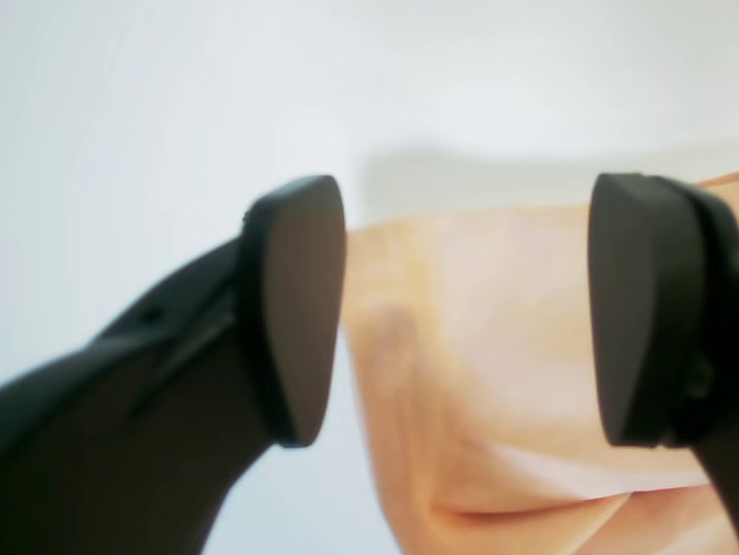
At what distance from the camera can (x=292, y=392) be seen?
0.309 ft

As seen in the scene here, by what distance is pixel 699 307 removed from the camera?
0.073 m

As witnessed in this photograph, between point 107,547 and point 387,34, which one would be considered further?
point 387,34

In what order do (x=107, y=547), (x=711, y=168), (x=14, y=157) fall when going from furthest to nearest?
(x=14, y=157) → (x=711, y=168) → (x=107, y=547)

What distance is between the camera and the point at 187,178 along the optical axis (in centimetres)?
20.7

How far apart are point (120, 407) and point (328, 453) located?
125mm

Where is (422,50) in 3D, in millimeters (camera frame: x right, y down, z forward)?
(16, -67, 187)

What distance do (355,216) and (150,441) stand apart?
122 millimetres

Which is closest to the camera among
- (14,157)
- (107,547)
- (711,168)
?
(107,547)

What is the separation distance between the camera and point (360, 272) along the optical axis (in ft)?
0.617

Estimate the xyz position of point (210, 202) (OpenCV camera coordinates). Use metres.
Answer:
(-0.047, -0.023, 0.204)

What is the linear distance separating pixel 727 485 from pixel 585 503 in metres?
0.091

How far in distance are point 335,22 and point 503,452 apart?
0.136 meters

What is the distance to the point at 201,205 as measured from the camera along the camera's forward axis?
20.5cm

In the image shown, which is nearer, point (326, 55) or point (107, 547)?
point (107, 547)

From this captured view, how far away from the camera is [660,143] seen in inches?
6.46

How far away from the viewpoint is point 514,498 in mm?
170

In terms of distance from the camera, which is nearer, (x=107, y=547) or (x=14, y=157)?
(x=107, y=547)

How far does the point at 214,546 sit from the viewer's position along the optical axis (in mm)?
199

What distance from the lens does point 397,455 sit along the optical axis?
18.0 centimetres

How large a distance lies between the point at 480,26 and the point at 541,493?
0.134 m

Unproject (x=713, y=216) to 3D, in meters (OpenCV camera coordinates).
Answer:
(0.044, -0.008, 0.074)

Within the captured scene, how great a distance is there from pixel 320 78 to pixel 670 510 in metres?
0.158
